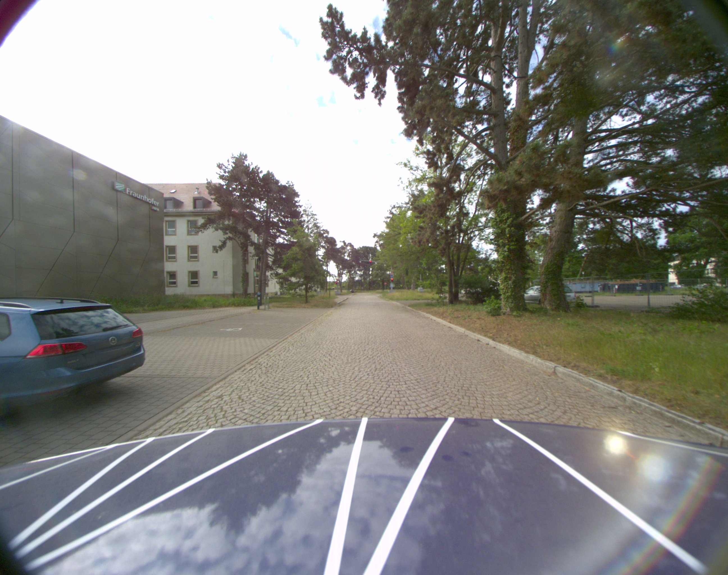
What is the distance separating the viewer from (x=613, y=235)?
12435 mm

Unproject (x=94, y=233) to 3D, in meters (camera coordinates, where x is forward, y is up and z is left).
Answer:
(16.79, 3.73, 17.79)

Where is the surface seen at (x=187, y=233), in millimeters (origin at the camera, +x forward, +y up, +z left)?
(34296, 7621, 23889)

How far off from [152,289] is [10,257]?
8.67 m

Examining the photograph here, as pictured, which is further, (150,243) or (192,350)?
(150,243)

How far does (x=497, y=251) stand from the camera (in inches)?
390

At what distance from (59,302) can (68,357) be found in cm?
1808

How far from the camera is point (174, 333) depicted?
32.3 ft

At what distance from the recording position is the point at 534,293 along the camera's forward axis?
1782cm

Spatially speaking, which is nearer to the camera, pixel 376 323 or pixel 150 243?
pixel 376 323

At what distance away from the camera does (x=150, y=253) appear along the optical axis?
69.6 ft

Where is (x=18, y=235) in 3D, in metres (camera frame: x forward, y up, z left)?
(13.05, 2.81, 17.71)

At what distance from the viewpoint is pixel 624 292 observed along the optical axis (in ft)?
112

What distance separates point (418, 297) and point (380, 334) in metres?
24.4

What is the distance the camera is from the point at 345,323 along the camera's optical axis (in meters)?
12.4

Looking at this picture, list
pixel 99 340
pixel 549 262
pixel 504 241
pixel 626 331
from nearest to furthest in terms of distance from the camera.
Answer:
pixel 99 340 → pixel 626 331 → pixel 504 241 → pixel 549 262

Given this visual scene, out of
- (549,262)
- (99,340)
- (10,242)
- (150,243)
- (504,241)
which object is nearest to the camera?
(99,340)

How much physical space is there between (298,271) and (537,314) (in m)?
18.7

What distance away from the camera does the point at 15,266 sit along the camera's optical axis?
12887mm

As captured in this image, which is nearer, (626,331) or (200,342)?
(626,331)

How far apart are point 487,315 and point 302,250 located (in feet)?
59.6

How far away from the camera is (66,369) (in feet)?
10.4

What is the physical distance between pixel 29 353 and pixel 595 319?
46.4ft
